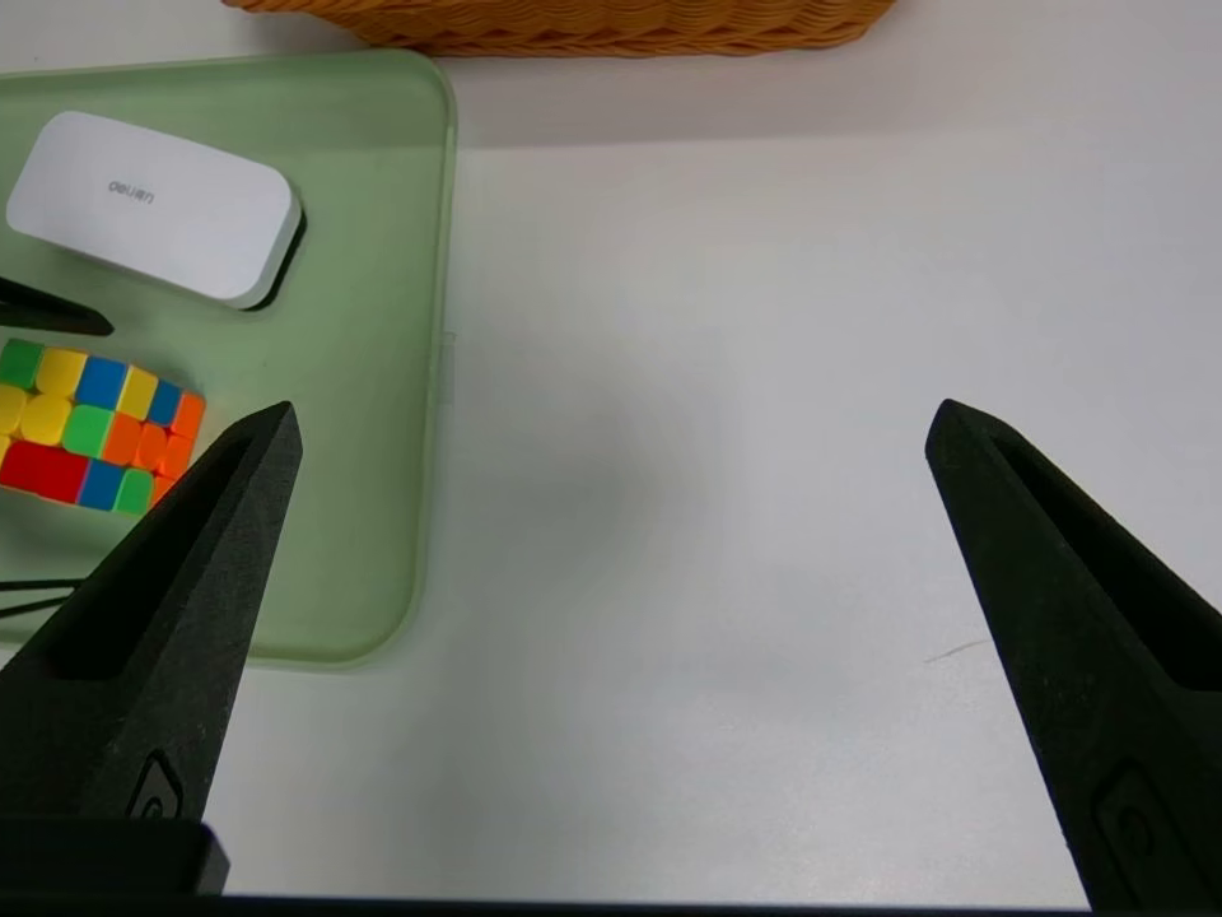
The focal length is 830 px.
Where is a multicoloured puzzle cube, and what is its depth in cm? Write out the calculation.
Location: (89, 424)
Endpoints: (65, 502), (104, 359)
Span in the image = √((104 - 65)² + (502 - 359)²) = 148 px
Actual span ≈ 5.4 cm
Depth = focal length · actual span / span in the image = 830 · 5.4 / 148 = 30.3 cm
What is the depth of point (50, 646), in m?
0.072
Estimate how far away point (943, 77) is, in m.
0.337
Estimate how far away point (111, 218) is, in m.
0.345
